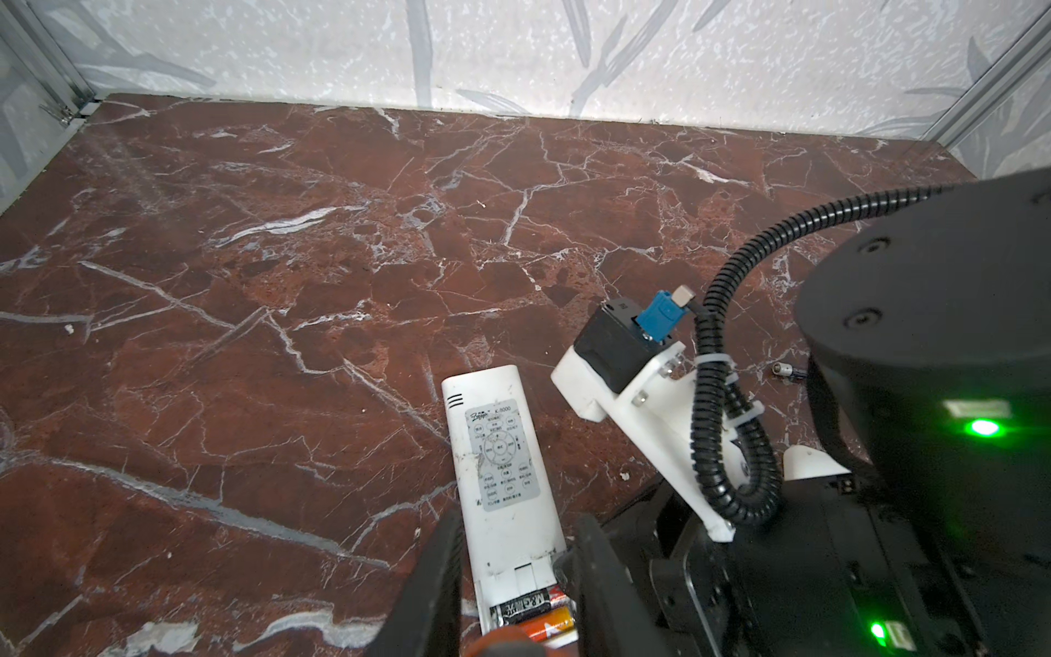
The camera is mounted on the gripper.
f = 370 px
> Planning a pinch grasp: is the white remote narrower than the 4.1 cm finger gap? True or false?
False
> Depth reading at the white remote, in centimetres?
About 21.4 cm
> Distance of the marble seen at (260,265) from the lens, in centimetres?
About 30.8 cm
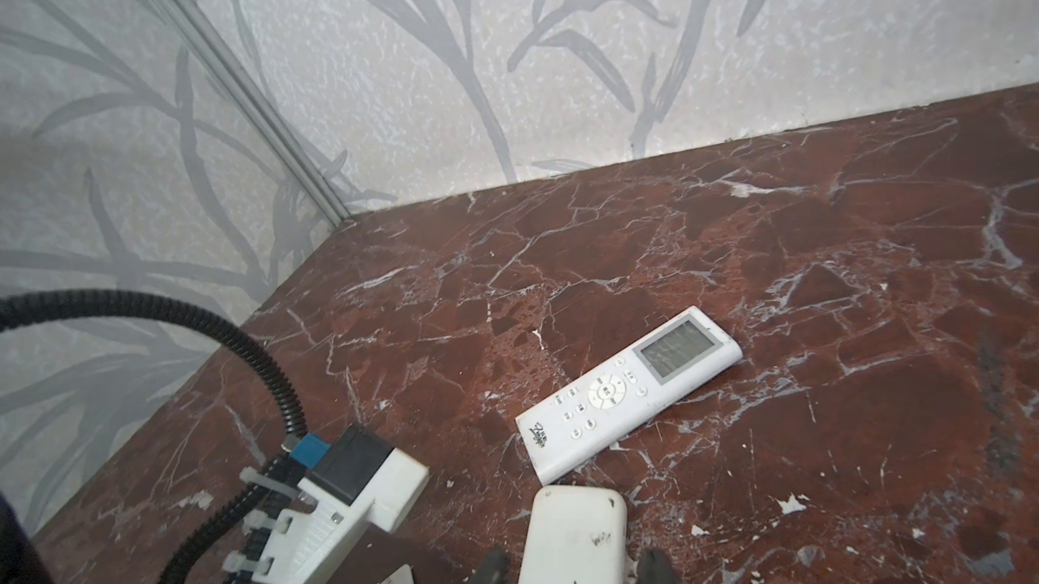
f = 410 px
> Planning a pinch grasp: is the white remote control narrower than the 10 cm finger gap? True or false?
True
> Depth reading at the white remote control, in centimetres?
About 28.2 cm
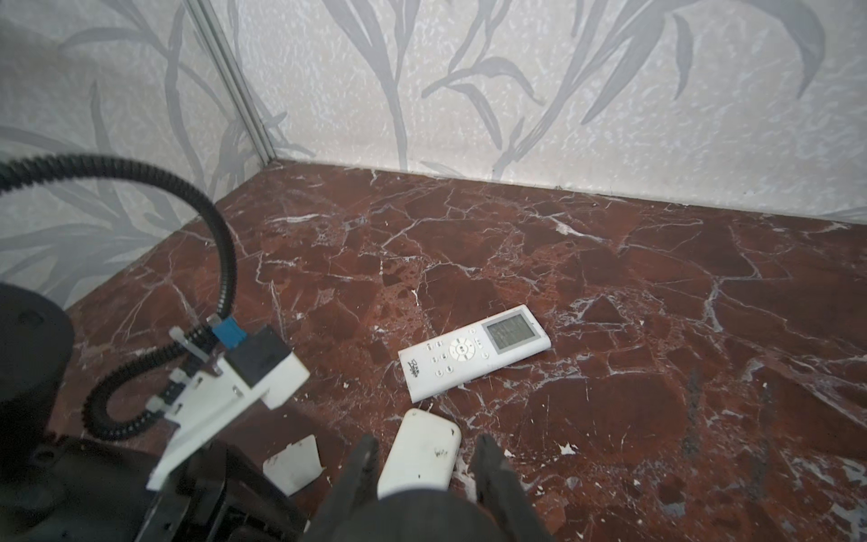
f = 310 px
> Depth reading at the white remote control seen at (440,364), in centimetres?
About 31.3 cm
